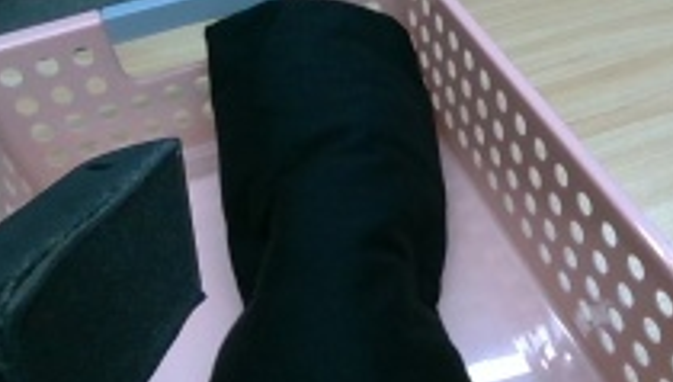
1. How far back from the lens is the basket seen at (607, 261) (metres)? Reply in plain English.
The camera's distance to the basket seen at (607, 261) comes out to 0.231 m.
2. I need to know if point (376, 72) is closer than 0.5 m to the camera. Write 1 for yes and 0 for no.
1
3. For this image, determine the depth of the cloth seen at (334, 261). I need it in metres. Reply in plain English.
Relative to the camera, the cloth seen at (334, 261) sits at a depth of 0.233 m.
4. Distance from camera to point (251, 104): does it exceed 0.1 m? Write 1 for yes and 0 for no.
1
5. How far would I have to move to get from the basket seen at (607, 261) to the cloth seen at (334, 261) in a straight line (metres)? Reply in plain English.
The 3D distance between the basket seen at (607, 261) and the cloth seen at (334, 261) comes to 0.093 m.
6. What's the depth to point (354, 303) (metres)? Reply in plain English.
Point (354, 303) lies at roughly 0.224 m from the camera.
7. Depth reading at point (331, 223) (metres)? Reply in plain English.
In this image, the depth of point (331, 223) is roughly 0.242 m.
